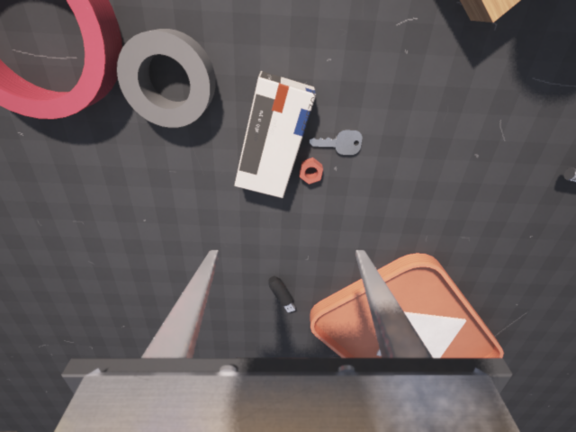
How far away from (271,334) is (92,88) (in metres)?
0.286

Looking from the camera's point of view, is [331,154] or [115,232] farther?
[115,232]

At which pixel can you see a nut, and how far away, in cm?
[314,175], 25.1 cm

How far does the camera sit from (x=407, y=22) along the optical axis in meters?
0.199

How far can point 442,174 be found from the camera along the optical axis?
10.05 inches

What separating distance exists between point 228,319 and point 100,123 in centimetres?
22.4

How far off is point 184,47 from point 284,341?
30.8cm

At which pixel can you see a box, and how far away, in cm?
[274, 134], 21.4 cm

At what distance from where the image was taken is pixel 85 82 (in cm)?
19.6

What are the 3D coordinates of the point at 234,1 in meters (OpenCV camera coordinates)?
(-0.032, -0.128, 0.194)

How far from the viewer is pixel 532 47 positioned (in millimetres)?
207

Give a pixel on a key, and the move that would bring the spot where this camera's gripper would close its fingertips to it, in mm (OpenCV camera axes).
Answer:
(341, 141), offset (40, -72, 84)

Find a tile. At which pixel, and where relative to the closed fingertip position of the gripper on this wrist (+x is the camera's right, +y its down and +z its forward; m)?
(435,331), offset (0.160, 0.108, 0.198)

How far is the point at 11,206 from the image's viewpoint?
272 millimetres

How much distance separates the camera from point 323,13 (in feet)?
0.646

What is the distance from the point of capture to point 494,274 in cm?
31.4

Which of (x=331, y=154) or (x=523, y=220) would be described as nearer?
(x=331, y=154)

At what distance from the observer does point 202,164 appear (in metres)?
0.251

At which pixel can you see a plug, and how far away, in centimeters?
[281, 293], 31.1 centimeters

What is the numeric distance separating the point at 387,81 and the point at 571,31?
4.45 inches

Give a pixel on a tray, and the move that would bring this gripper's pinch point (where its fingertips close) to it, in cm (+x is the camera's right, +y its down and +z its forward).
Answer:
(414, 298), offset (12.8, 6.6, 17.3)

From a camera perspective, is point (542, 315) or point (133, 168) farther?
point (542, 315)

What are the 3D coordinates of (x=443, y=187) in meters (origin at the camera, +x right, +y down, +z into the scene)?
(0.125, -0.023, 0.262)
